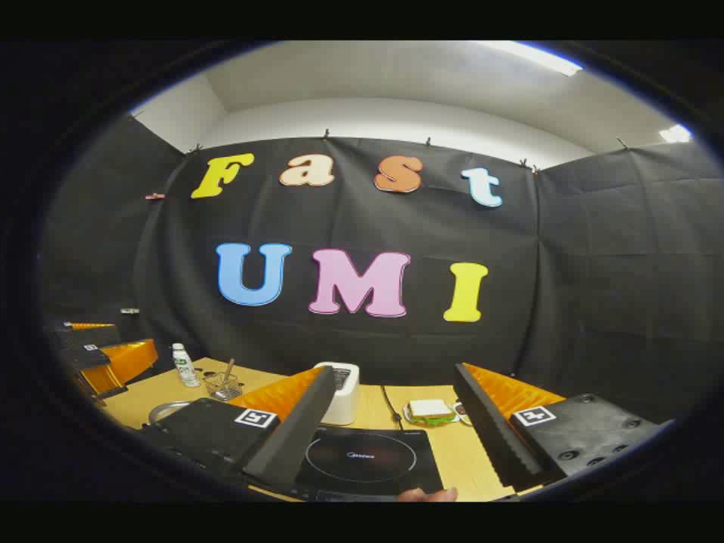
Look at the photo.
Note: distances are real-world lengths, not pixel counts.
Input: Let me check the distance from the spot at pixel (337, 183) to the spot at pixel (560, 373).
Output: 123.5 centimetres.
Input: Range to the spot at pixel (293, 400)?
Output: 9.3 centimetres.
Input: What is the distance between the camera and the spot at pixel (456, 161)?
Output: 80.3 centimetres.
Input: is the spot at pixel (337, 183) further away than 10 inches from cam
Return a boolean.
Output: True
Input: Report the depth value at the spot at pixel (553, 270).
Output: 67.1 centimetres.
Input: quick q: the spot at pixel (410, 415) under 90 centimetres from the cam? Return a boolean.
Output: True
